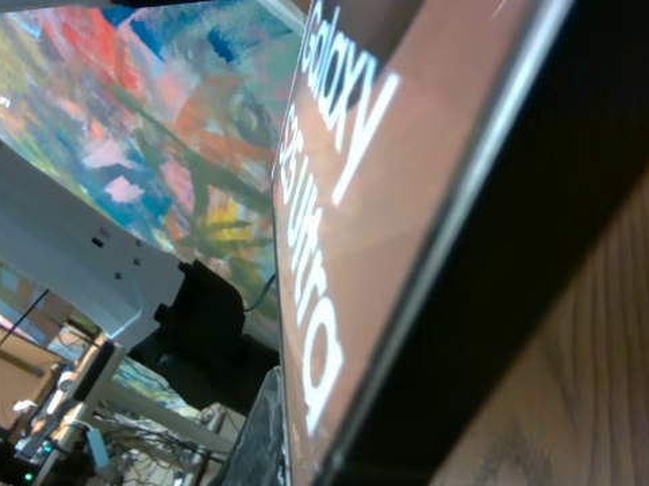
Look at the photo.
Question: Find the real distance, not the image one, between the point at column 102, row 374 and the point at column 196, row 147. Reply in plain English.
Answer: My estimate is 793 millimetres.

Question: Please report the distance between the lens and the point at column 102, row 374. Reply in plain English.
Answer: The point at column 102, row 374 sits about 1306 millimetres away.

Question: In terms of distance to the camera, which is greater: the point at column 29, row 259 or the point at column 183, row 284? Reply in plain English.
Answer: My answer is the point at column 183, row 284.

